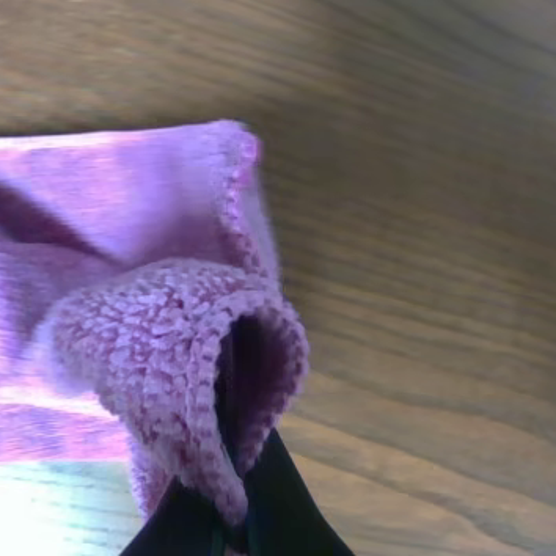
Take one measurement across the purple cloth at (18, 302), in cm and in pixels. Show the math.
True size ≈ 11.1 cm
Endpoints: (18, 138), (18, 459)
Size in the image = 459 − 138 = 321 px
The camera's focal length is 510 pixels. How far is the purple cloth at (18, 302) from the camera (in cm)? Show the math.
Depth = focal length × true size / size in the image = 510 × 11.1 / 321 = 17.6 cm
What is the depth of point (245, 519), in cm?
6.3
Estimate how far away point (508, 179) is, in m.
0.214
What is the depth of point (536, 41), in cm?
21.9
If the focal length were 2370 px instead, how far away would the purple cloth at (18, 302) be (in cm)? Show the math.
Depth = focal length × true size / size in the image = 2370 × 11.1 / 321 = 82.0 cm
